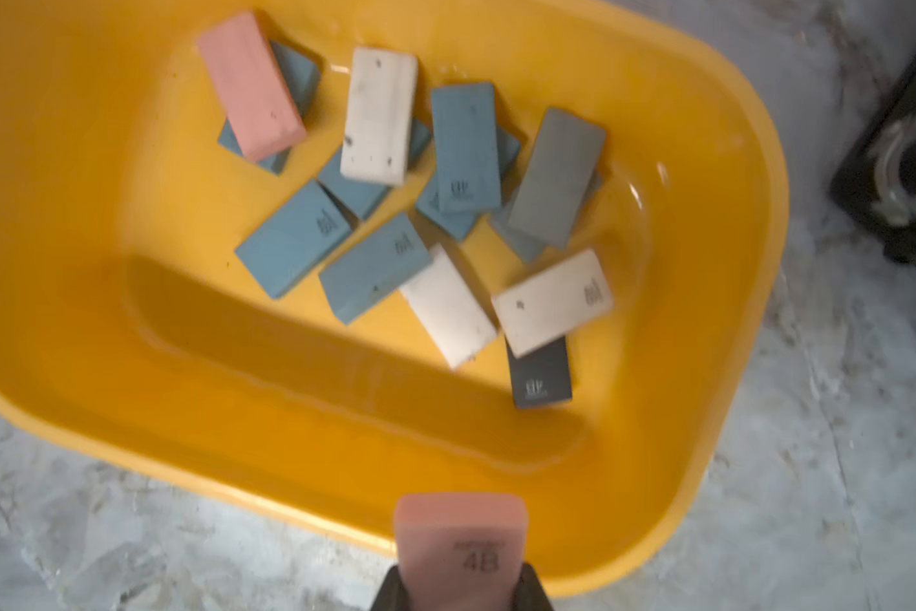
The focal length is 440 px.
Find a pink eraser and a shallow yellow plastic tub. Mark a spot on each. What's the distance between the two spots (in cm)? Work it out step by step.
Pink eraser: pixel (234, 49), depth ≈ 16.3 cm
Shallow yellow plastic tub: pixel (110, 327), depth ≈ 17.4 cm
Difference across the image ≈ 11.2 cm
Depth difference = 17.4 - 16.3 = 1.1 cm
Distance = √(difference across the image² + depth difference²) = √(11.2² + 1.1²) = 11.3 cm
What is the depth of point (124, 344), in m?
0.177
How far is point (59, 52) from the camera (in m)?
0.143
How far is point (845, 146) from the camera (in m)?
0.190
